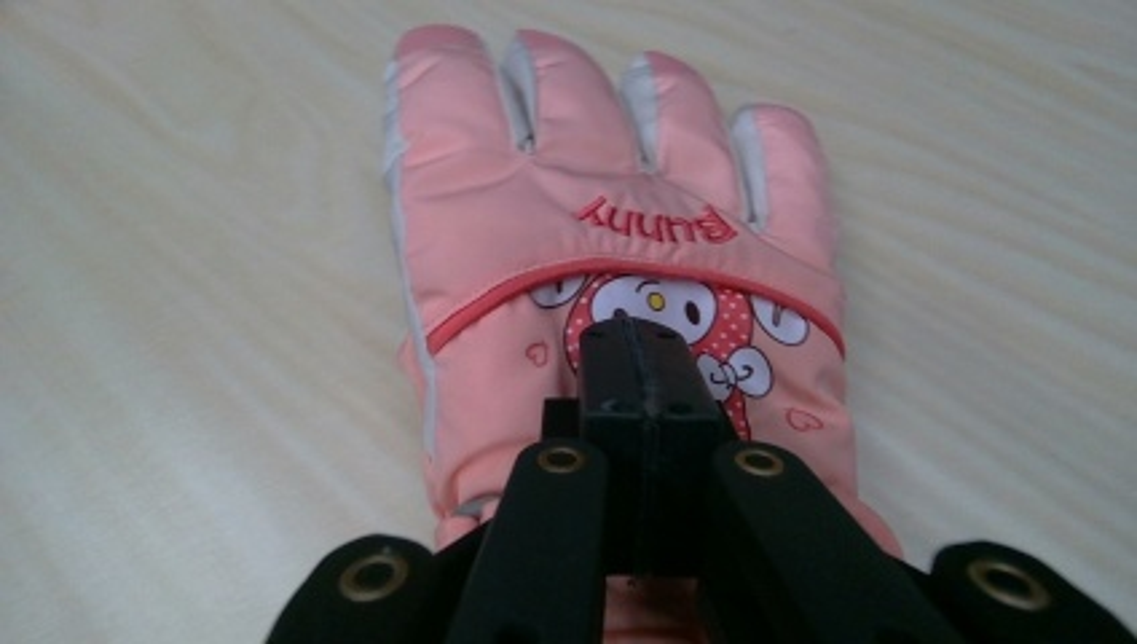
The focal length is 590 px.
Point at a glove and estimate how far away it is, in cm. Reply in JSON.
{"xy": [593, 207], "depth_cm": 12.5}
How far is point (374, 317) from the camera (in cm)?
16.1
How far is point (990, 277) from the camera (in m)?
0.154
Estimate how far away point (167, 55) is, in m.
0.209
